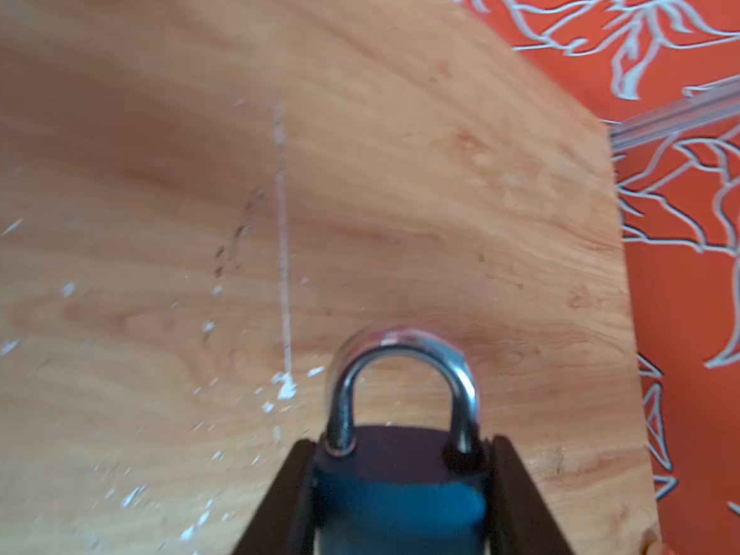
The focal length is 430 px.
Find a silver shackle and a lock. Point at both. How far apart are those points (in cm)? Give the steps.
Silver shackle: pixel (402, 341), depth ≈ 8.2 cm
Lock: pixel (402, 481), depth ≈ 8.2 cm
Offset across the image ≈ 2.5 cm
Depth offset = 8.2 - 8.2 = 0.0 cm
Distance = sqrt(offset across the image^2 + depth offset^2) = sqrt(2.5^2 + 0.0^2) = 2.5 cm
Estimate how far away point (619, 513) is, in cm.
48.3
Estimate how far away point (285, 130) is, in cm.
28.4
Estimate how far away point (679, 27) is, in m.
0.527
